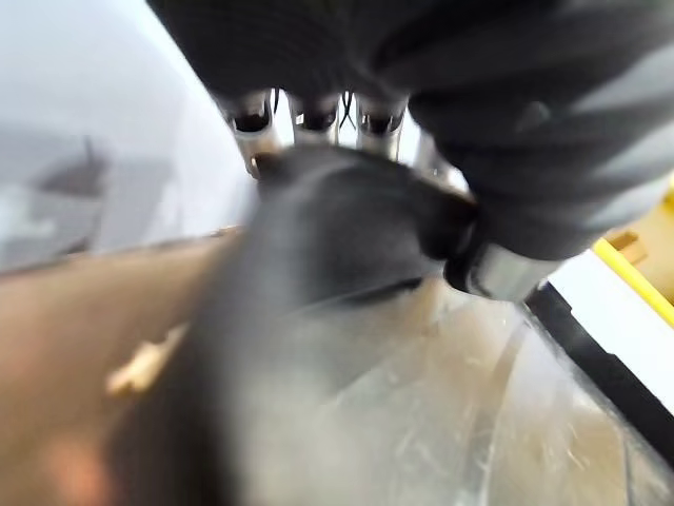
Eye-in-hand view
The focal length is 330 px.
Range to point column 651, row 461? Reply in plain English. The camera is separated from point column 651, row 461 by 11.4 centimetres.
the depth at point column 436, row 229? Reply in plain English. From the viewpoint of this photo, point column 436, row 229 is 10.9 centimetres away.
what is distance of point column 160, row 373 to the camera
Reply in plain English. Measured from the camera, point column 160, row 373 is 10.4 centimetres away.
Give me the range from the camera to point column 299, row 196. Reply in plain English. The depth of point column 299, row 196 is 10.5 centimetres.
Could you estimate how far point column 627, row 430 is from the camera? Reply in plain English. Looking through the camera, point column 627, row 430 is about 11.4 centimetres away.
Estimate the camera's range to point column 213, row 325. Reply in plain English. From the lens, point column 213, row 325 is about 9.9 centimetres away.
Camera-to-point column 14, row 463 range? Reply in plain English. Measured from the camera, point column 14, row 463 is 10.3 centimetres away.
